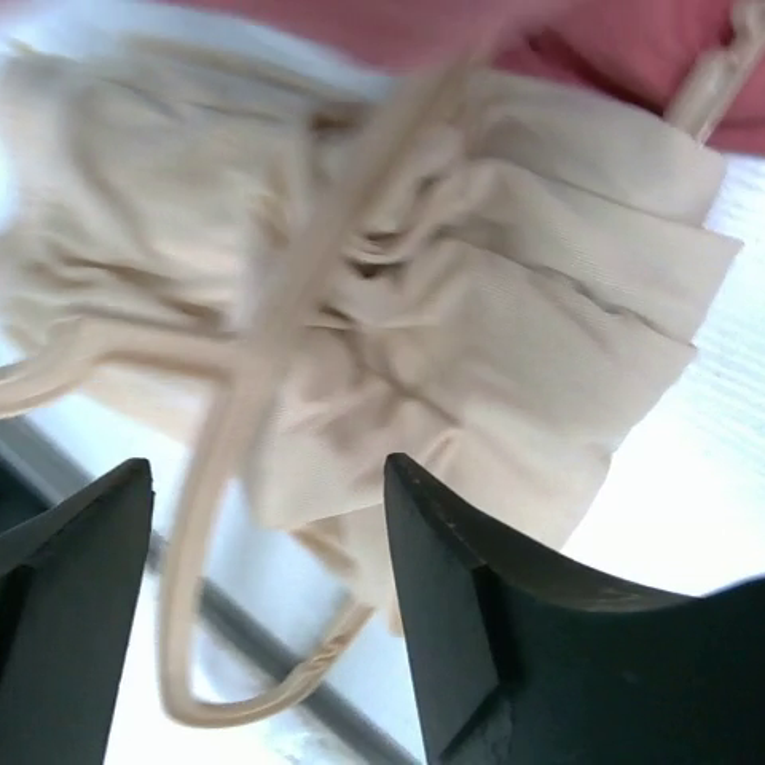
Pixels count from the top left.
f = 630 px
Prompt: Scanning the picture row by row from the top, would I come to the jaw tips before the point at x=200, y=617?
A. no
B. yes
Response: B

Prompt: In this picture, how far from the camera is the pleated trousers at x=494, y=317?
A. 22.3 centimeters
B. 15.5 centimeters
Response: A

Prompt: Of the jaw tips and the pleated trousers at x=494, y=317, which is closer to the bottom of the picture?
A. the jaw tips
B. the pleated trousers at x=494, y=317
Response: A

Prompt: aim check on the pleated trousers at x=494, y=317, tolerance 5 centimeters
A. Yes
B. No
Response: B

